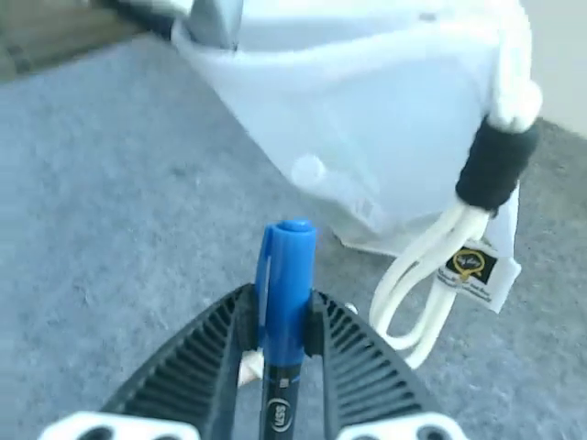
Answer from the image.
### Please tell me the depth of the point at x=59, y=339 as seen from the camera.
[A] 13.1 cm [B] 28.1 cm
B

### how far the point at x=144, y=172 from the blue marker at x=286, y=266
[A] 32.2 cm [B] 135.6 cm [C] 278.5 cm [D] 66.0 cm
A

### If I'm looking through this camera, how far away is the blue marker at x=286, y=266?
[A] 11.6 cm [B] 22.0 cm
A

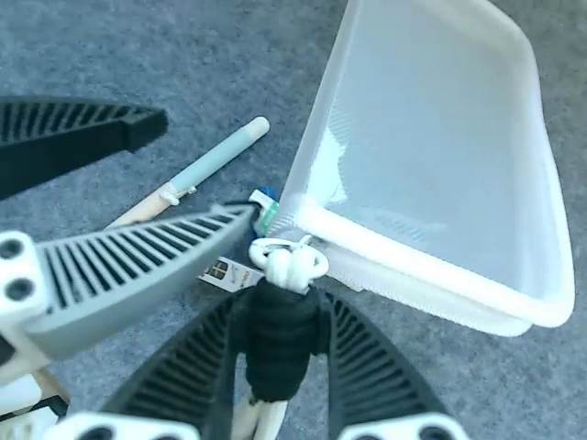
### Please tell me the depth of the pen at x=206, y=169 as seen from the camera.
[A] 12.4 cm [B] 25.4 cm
B

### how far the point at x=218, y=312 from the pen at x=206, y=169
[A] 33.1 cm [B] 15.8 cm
B

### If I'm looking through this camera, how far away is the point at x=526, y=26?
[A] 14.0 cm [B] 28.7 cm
B

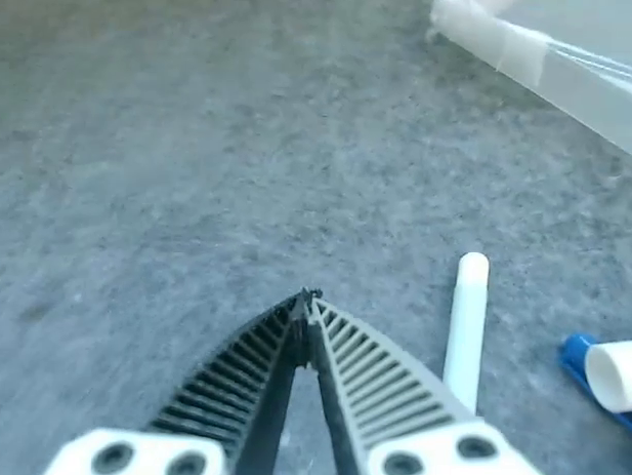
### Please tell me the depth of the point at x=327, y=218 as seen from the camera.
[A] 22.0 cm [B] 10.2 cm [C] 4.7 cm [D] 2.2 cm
A

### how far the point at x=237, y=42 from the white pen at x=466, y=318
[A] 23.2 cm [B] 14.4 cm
A

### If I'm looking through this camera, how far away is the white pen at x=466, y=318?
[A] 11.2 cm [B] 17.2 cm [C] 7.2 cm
B

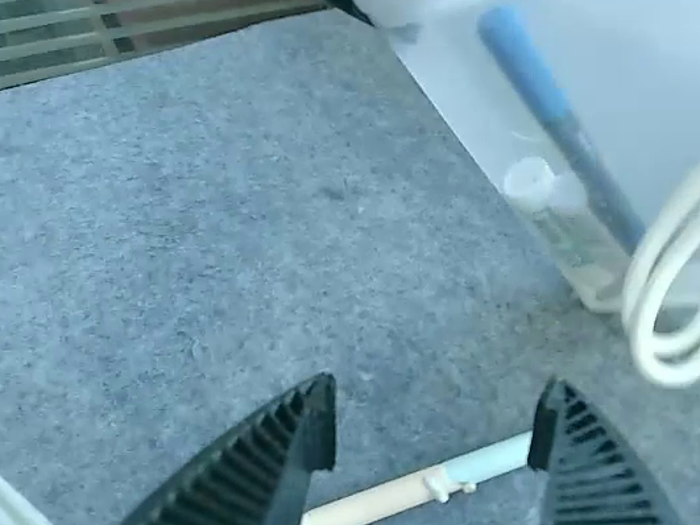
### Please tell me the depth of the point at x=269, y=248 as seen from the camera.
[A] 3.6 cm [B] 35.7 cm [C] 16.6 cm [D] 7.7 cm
B

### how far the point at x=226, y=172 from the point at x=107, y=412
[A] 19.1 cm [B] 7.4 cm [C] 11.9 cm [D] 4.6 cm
A

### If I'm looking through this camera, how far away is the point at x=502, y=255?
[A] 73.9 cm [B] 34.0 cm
B

